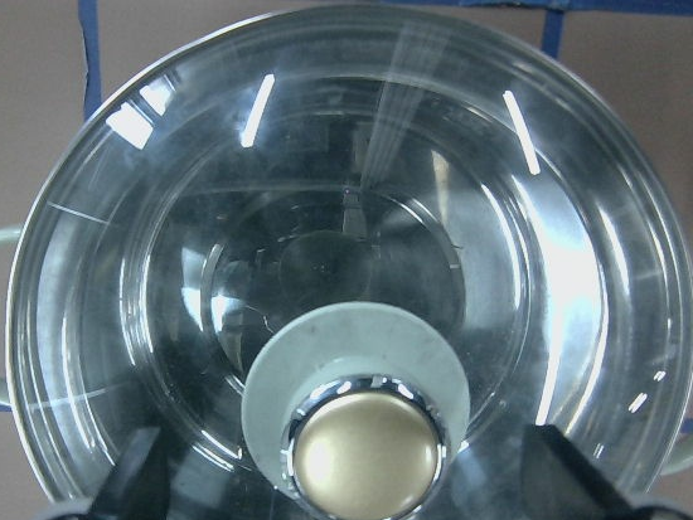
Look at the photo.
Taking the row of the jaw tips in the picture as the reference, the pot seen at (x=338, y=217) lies above it.
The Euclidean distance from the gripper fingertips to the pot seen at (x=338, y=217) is 16 cm.
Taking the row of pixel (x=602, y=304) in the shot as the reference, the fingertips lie below it.
